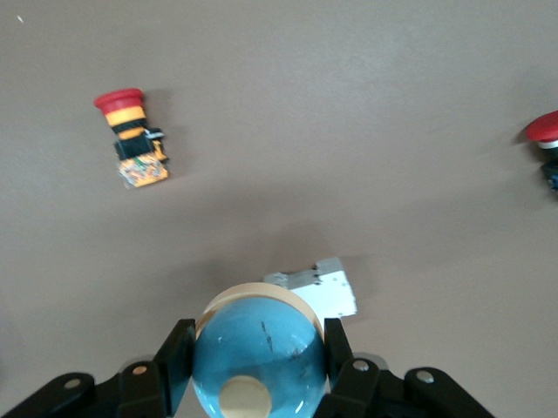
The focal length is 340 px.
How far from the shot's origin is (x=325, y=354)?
0.14 m

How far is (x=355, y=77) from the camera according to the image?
286 mm

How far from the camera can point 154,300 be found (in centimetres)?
33.4

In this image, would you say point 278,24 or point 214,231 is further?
point 214,231

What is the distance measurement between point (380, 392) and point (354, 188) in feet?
0.72

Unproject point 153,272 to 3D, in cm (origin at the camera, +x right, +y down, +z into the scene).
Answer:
(-12.4, 6.0, 32.8)

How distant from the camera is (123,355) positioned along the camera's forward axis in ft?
1.14

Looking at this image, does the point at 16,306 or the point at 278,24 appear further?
the point at 16,306

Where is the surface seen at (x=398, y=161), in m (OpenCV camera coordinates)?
(0.105, -0.044, 0.301)

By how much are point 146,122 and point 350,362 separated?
0.26 m

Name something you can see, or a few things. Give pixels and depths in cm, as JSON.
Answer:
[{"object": "held bell", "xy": [259, 356], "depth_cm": 12.6}]

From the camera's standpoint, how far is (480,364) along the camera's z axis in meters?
0.34

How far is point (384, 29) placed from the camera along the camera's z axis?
278 mm

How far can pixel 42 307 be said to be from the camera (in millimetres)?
339

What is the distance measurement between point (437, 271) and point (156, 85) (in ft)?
1.01

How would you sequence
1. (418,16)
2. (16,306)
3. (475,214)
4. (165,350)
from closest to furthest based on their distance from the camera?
(165,350) < (418,16) < (475,214) < (16,306)

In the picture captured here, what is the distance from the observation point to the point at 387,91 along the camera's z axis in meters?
0.29

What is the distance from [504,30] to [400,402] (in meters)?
0.31
